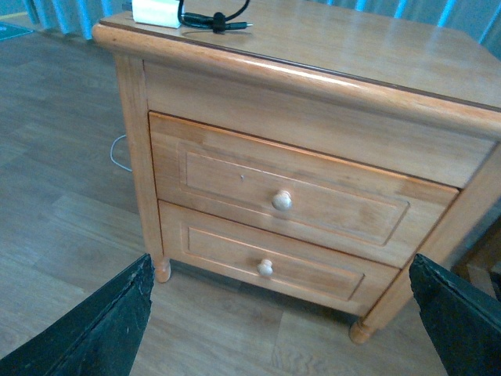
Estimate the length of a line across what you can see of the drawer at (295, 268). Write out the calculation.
Real span ≈ 36.5 cm
Edge pixels: (162, 230), (381, 293)
Span in pixels = √((381 − 162)² + (293 − 230)²) = 228 px
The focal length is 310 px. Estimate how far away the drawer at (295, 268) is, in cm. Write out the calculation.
Depth = focal length × real span ÷ span in pixels = 310 × 36.5 ÷ 228 = 49.6 cm
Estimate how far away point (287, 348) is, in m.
0.583
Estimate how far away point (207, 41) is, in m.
0.314
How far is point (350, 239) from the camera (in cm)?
42.0
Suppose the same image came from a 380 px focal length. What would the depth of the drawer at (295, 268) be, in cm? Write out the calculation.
Depth = focal length × real span ÷ span in pixels = 380 × 36.5 ÷ 228 = 60.8 cm
